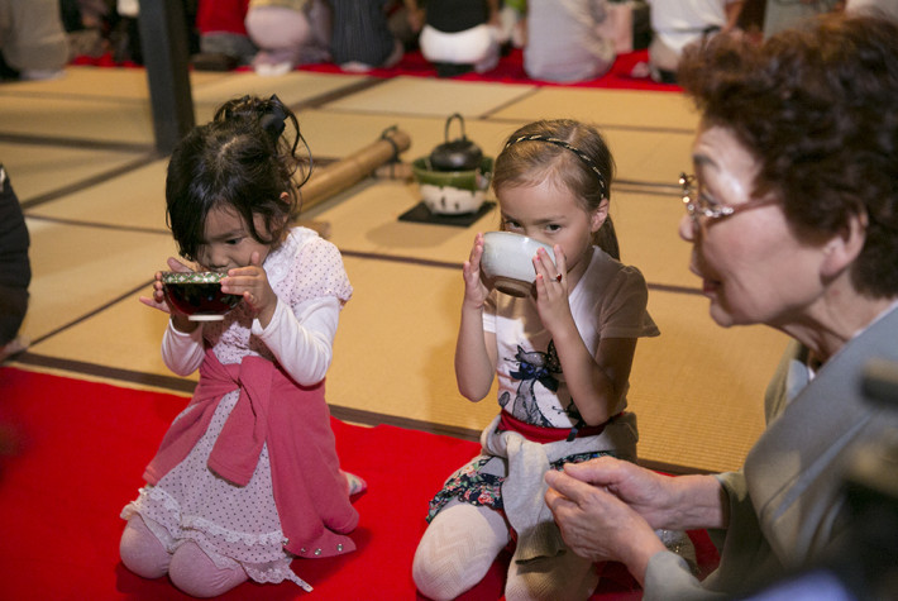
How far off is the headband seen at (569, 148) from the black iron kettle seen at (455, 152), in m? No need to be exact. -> About 1.7 metres.
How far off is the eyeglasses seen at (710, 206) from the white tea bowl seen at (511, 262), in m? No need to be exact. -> About 0.4 metres.
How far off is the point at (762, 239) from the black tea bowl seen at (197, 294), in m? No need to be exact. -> About 0.8 metres.
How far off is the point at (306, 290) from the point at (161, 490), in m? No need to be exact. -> About 0.4 metres.
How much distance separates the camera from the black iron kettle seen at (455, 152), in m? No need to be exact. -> About 3.8 metres.
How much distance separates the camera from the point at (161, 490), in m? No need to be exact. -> About 2.3 metres.
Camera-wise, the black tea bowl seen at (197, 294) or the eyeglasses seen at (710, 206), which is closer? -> The eyeglasses.
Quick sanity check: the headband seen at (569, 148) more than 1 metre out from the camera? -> Yep.
